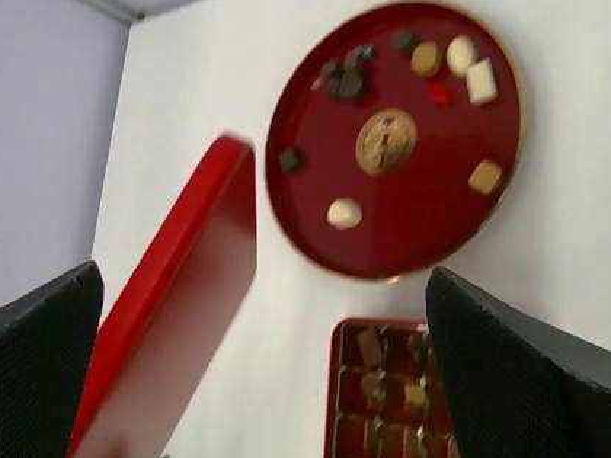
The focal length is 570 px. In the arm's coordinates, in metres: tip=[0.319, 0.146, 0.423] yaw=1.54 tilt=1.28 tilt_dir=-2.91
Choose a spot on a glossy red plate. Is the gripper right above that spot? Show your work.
Glossy red plate: at (421, 211)
Going straight down, the gripper lands at: (601, 351)
Error right in the image ≈ -0.139 m
Error up in the image ≈ 0.140 m
Image right, in the arm's axes = (cos(yaw), sin(yaw)) = (cos(1.54), sin(1.54)) = (0.031, 1.000)
Image up, in the arm's axes = (-sin(yaw), cos(yaw)) = (-1.000, 0.031)
Move = error right * image right + error up * image up = -0.139 * (0.031, 1.000) + 0.140 * (-1.000, 0.031) = (-0.144, -0.135) m
Target = tip + move = (0.319, 0.146) + (-0.144, -0.135) = (0.175, 0.011) m
Length of the move = sqrt((-0.144)^2 + (-0.135)^2) = 0.197 m
Lined up (within 0.02 m)? 0.197 >= 0.02, so no
